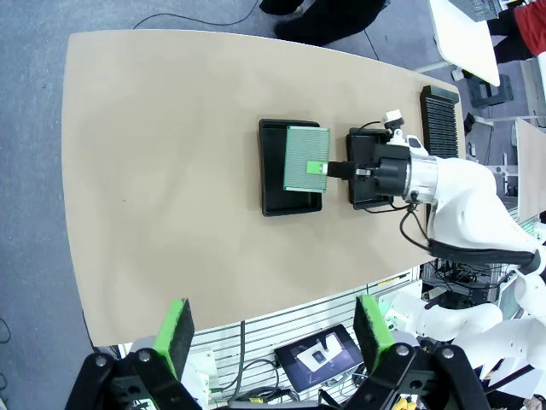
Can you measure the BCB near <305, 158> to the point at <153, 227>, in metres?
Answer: approximately 0.303 m
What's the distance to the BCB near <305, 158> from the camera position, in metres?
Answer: approximately 0.552 m
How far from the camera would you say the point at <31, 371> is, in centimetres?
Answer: approximately 106.5 cm
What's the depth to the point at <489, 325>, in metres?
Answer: approximately 0.713 m
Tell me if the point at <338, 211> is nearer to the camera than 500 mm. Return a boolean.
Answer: false
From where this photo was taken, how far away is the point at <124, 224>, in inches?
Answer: approximately 19.7 in
